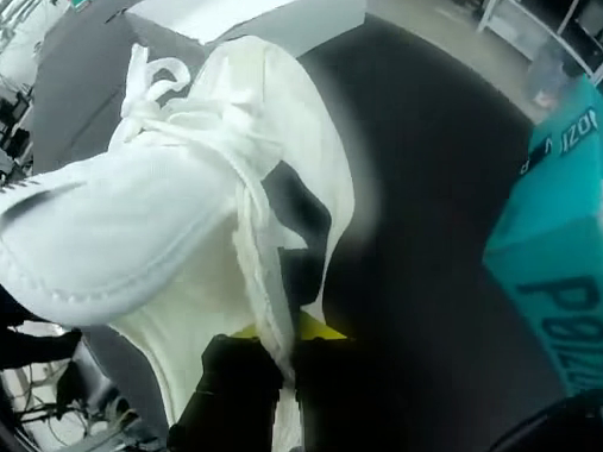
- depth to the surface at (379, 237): 23.3 centimetres.
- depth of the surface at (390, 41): 30.5 centimetres.
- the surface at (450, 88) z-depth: 27.5 centimetres.
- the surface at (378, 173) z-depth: 25.0 centimetres.
